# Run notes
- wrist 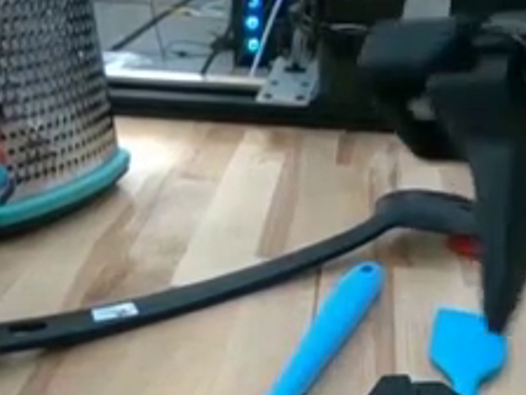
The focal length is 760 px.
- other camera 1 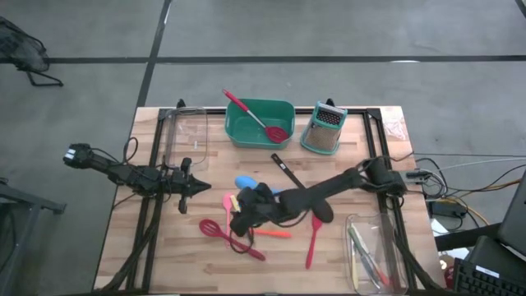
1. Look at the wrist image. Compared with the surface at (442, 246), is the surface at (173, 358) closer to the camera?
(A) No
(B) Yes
(B)
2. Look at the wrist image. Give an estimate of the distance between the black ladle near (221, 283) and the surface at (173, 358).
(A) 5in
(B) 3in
(B)
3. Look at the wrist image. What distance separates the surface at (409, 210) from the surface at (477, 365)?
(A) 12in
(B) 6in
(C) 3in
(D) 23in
(B)
